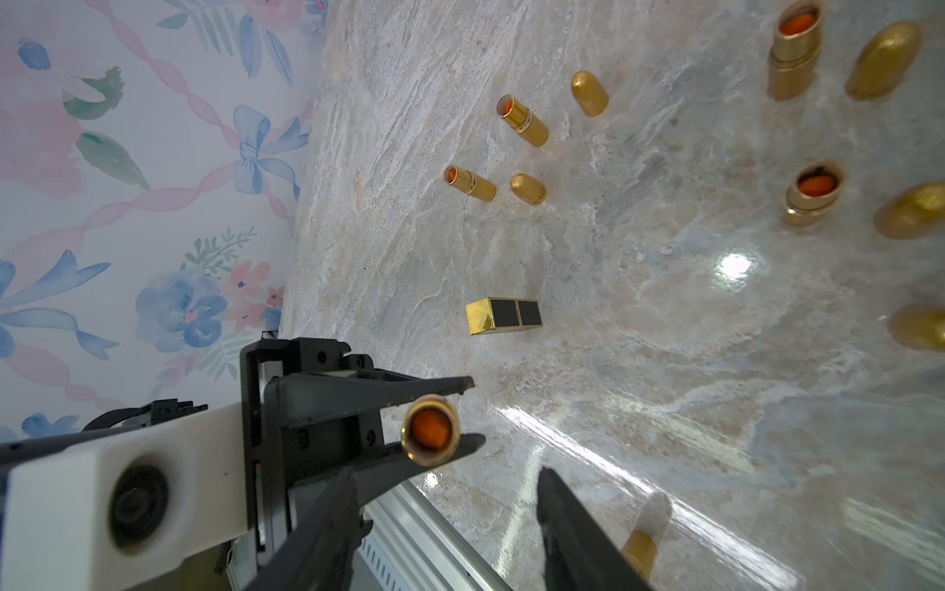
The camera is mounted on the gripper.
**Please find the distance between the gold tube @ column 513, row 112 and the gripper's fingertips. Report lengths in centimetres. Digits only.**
25.1

